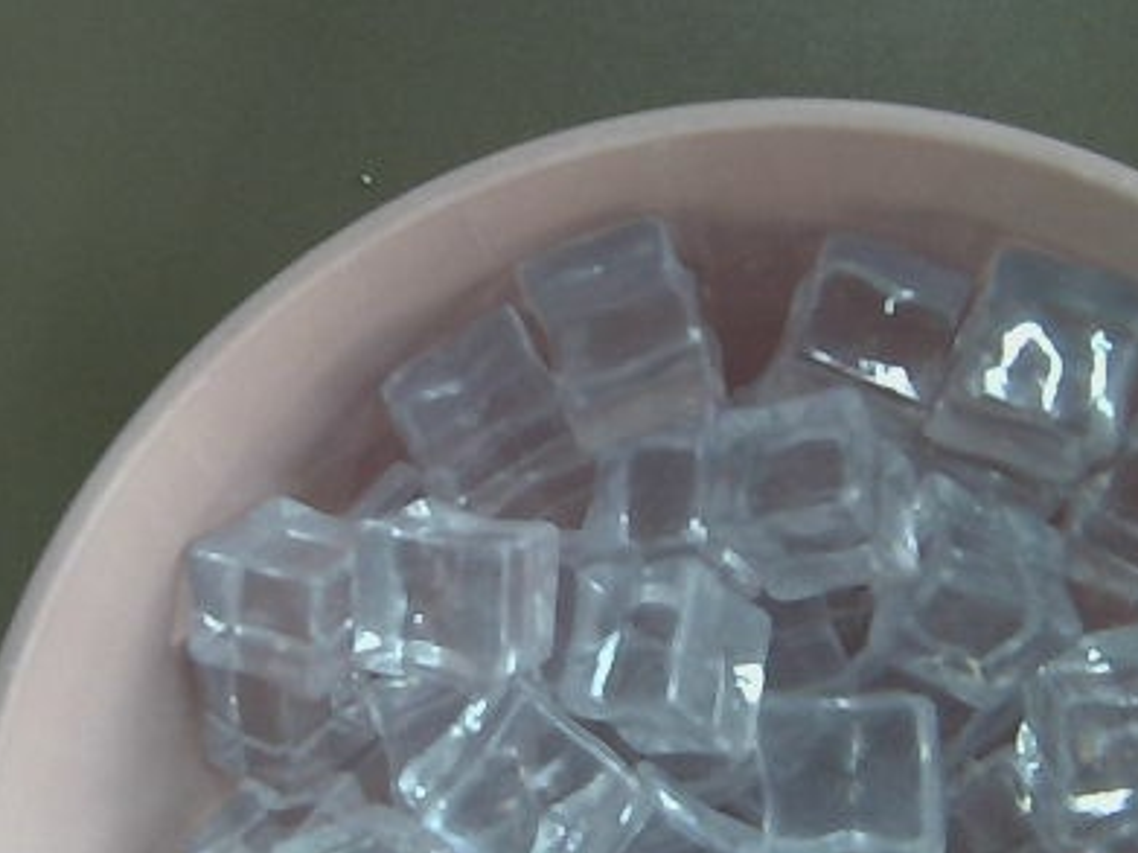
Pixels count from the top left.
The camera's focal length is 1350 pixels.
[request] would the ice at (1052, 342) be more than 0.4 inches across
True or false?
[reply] True.
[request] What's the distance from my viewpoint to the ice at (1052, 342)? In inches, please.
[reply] 7.0
